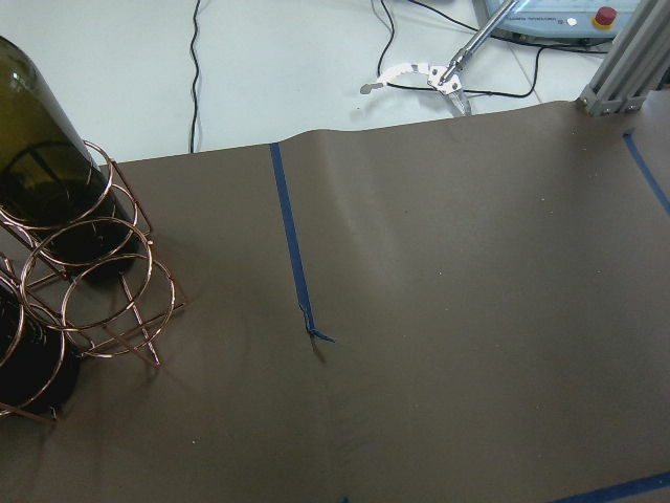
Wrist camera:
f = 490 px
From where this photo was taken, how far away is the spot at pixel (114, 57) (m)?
0.735 meters

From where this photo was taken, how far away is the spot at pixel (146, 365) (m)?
0.417 meters

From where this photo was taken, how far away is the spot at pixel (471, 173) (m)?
0.527 meters

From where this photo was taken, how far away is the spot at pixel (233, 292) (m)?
0.451 meters

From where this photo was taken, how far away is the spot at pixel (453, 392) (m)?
0.414 meters

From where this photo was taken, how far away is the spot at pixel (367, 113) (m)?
0.704 meters

